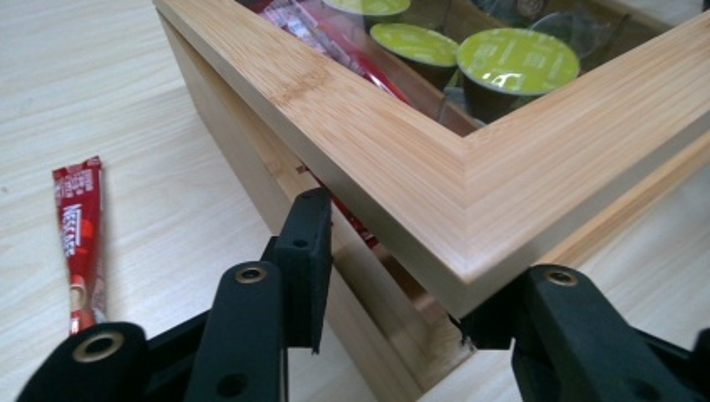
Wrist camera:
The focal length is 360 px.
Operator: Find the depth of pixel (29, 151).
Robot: That's 23.2 cm.
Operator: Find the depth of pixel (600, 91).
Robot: That's 9.3 cm.
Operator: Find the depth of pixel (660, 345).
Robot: That's 5.8 cm.
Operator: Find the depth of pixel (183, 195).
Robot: That's 21.4 cm.
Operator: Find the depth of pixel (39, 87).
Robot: That's 27.0 cm.
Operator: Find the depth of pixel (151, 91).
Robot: That's 27.0 cm.
